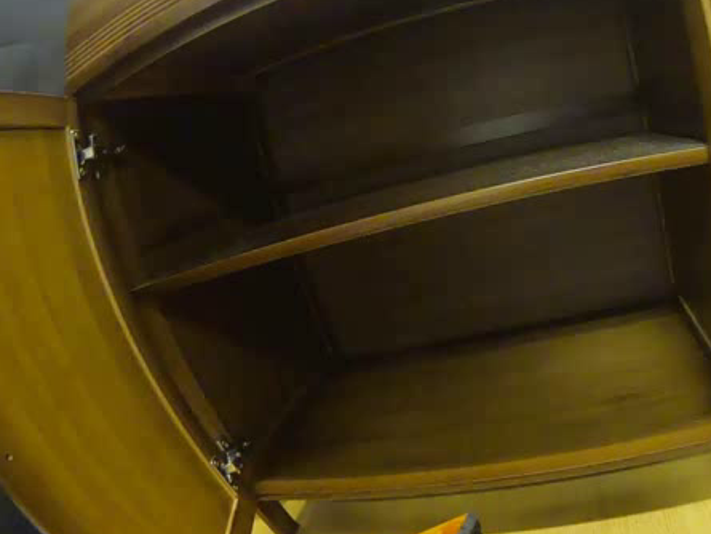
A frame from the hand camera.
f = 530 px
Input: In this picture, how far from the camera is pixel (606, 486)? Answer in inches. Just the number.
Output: 18.3
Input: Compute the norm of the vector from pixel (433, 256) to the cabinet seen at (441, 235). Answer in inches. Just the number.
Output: 1.4
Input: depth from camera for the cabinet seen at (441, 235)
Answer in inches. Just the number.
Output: 27.9
